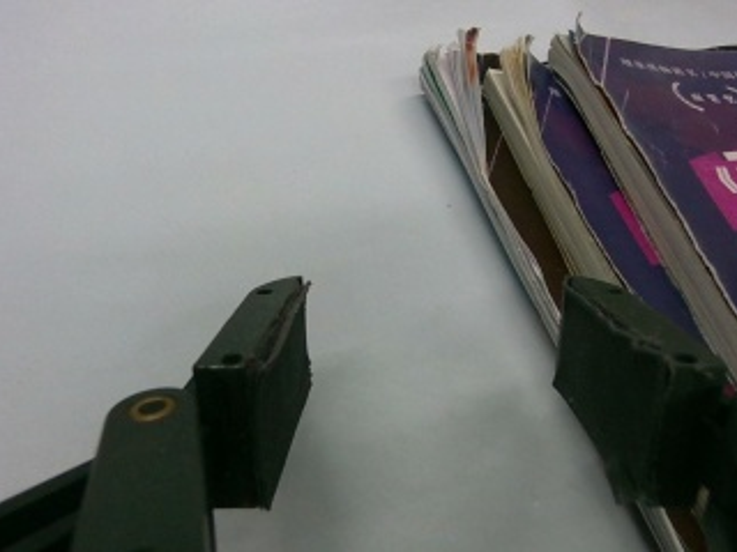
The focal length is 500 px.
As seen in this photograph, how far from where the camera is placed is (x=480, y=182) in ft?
0.48

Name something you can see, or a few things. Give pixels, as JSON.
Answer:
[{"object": "magazines", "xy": [712, 196]}]

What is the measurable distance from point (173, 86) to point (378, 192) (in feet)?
0.28

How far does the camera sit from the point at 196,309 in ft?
0.41

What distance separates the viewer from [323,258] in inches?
5.39

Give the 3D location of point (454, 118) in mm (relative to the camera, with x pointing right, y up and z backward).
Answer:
(27, 50, -157)

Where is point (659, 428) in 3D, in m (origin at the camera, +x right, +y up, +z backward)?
(0.038, -0.020, -0.064)

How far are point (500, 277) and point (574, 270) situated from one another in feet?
0.07

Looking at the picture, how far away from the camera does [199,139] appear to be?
6.37 inches

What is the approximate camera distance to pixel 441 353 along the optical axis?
12.2 centimetres

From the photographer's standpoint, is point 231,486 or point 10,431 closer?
point 231,486

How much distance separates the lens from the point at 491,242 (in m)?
0.14

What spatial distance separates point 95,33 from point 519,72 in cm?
15.9

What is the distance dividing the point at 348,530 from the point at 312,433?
0.02 metres

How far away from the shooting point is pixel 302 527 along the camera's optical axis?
0.10 metres

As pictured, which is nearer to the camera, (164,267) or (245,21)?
(164,267)

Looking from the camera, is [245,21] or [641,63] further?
[245,21]

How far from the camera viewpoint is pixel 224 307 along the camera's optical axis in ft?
0.41
